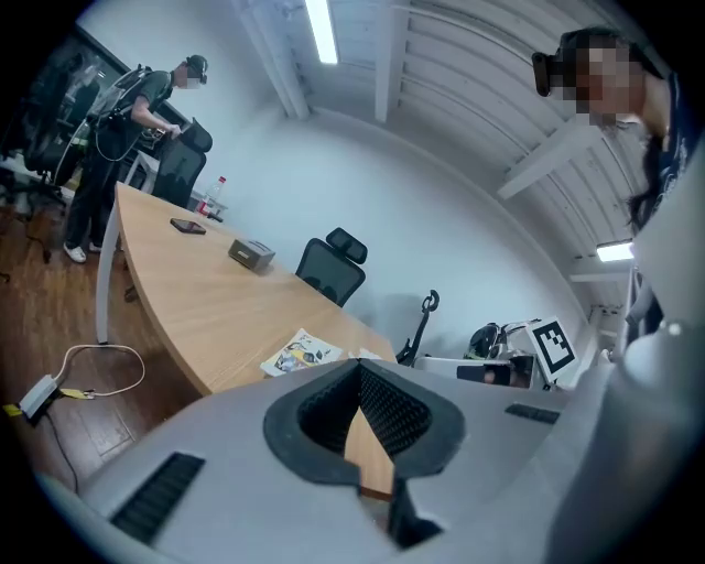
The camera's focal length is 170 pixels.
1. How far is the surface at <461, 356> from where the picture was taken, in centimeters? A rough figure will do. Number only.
165
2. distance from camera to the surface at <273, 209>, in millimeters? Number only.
1734
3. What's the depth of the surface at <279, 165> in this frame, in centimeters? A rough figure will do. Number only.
174
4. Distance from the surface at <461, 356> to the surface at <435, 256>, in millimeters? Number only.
1212
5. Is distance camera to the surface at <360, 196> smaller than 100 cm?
No
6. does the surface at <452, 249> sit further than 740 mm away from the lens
Yes
